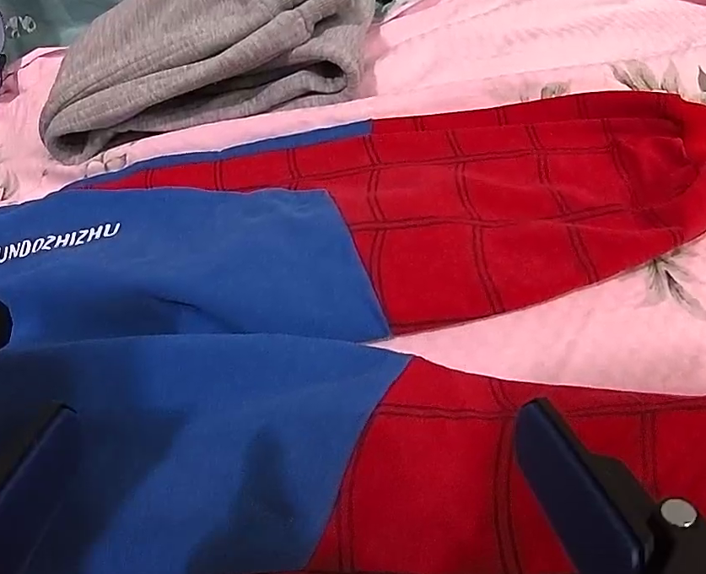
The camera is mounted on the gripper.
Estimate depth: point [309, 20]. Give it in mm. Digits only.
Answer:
297
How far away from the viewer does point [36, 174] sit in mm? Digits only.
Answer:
351
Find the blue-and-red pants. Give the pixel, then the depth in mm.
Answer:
[275, 382], 191 mm
